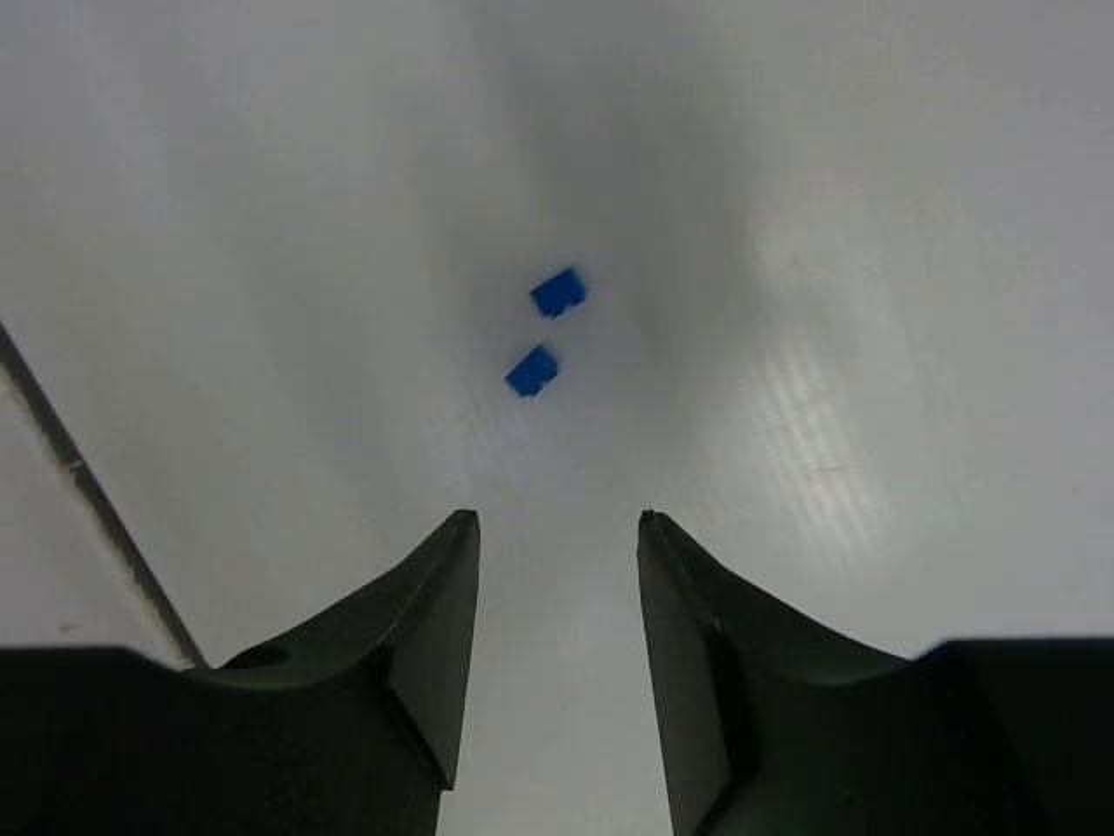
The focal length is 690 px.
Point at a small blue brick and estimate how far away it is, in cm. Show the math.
Position in the image: (535, 370)
Edges: (516, 391), (550, 356)
Apparent size = sqrt((550 - 516)^2 + (391 - 356)^2) = 49 px
True size ≈ 1.6 cm
Depth = focal length * true size / apparent size = 690 * 1.6 / 49 = 22.5 cm
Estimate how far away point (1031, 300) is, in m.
0.20
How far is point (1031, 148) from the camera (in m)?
0.19
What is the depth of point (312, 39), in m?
0.22
